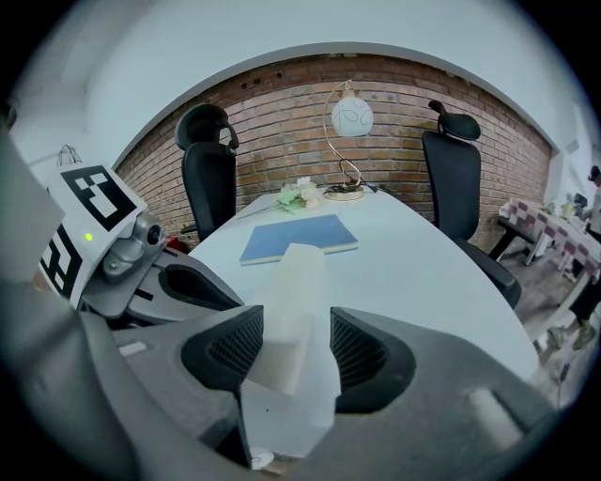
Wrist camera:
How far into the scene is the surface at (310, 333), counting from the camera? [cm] Close to 13 cm.
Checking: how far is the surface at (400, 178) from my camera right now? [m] Roughly 0.64 m from the viewpoint.
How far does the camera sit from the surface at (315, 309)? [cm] Maybe 14 cm.
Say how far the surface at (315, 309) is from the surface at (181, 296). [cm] Roughly 13 cm in a straight line.
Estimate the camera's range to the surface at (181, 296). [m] 0.09 m from the camera.
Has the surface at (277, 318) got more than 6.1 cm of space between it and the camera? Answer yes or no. Yes.
